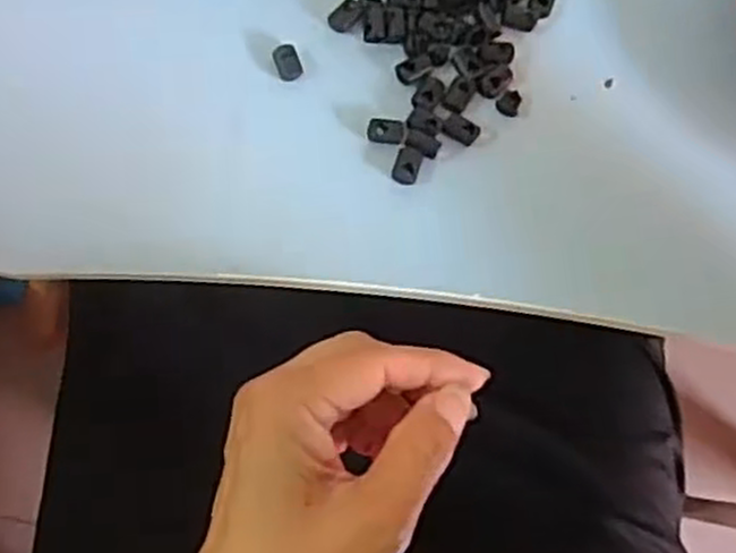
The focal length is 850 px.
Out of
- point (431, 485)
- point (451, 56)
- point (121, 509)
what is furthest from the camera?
point (121, 509)

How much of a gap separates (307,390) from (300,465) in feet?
0.087

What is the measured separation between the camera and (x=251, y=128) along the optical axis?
36.4 cm

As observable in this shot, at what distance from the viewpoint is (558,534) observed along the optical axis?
519 mm

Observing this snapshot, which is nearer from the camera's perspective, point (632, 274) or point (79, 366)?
point (632, 274)

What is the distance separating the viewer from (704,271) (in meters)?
0.385

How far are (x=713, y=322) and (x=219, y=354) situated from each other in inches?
12.26

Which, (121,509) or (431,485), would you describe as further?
(121,509)

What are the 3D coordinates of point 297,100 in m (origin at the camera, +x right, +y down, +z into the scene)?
(-0.032, -0.078, 0.368)

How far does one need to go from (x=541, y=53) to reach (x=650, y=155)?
64 mm

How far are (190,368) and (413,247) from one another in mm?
263

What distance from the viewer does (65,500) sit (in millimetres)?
575

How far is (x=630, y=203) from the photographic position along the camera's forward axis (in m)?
0.388

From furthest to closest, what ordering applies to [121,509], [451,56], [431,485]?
[121,509], [451,56], [431,485]

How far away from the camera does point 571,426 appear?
0.546m

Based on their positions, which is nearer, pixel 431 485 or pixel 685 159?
pixel 431 485

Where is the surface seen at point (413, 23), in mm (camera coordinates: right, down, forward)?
(20, -115, 379)

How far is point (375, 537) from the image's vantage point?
0.295 m

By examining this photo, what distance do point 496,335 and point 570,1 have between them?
0.675ft

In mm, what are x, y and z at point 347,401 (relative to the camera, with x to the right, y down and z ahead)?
(-9, 43, 308)

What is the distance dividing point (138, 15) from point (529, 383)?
314mm

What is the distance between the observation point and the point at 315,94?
36.9 centimetres

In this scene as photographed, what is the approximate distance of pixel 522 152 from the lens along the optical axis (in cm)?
38.5
